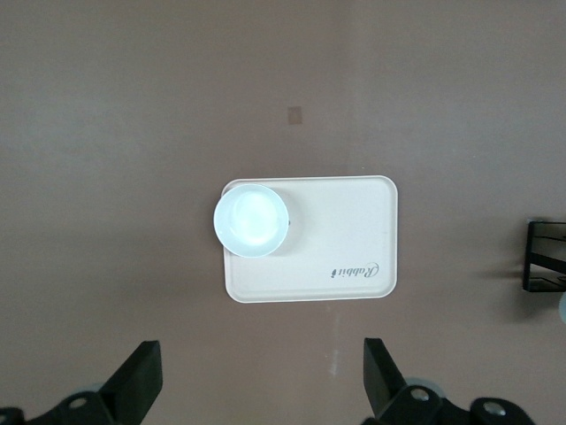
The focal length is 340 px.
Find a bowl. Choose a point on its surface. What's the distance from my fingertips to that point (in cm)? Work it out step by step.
Where the fingertips would meet: pixel (264, 346), depth ≈ 16.4 cm
Bowl: pixel (250, 212), depth ≈ 58.1 cm
Ahead = object depth - fingertip depth = 58.1 - 16.4 = 41.7 cm
Right of the fingertips ≈ -4.9 cm
Down from the fingertips ≈ -6.8 cm
Total distance = √(ahead² + right² + down²) = √(41.7² + (-4.9)² + (-6.8)²) = 42.5 cm
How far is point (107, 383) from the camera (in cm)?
11.6
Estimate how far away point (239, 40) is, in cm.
56.5
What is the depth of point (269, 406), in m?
0.64
